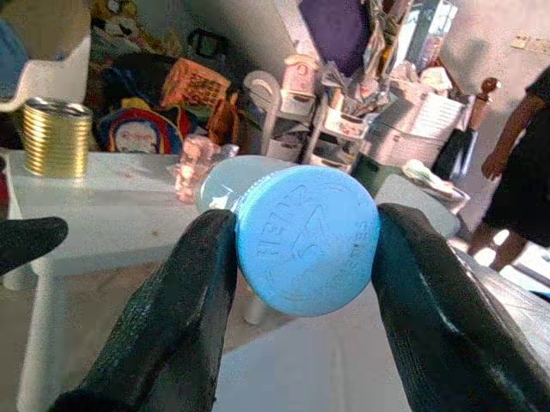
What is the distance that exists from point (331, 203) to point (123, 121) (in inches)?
51.52

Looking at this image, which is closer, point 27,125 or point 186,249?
point 186,249

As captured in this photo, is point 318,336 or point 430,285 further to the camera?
point 318,336

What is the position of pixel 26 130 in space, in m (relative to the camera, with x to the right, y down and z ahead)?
(-0.617, -0.177, 0.855)

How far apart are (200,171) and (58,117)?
14.30 inches

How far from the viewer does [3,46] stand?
1.006m

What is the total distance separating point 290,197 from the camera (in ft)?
0.287

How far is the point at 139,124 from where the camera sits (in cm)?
125.6

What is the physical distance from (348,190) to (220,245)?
3.5 centimetres

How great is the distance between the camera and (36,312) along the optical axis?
70.7 centimetres

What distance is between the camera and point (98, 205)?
840 millimetres

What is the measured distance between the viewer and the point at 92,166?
3.212 ft

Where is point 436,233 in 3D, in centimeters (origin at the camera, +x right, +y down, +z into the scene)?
(3.7, 0.7, 7.9)

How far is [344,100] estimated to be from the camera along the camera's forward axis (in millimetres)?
1394

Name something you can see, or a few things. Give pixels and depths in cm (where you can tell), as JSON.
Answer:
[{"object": "blue cap", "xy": [307, 233], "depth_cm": 8.8}, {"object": "person", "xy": [524, 172]}]

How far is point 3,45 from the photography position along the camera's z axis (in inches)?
39.59

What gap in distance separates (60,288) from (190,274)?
77.0 centimetres

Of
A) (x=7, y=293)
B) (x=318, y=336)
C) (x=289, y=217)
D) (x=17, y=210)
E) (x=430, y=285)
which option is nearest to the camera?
(x=430, y=285)
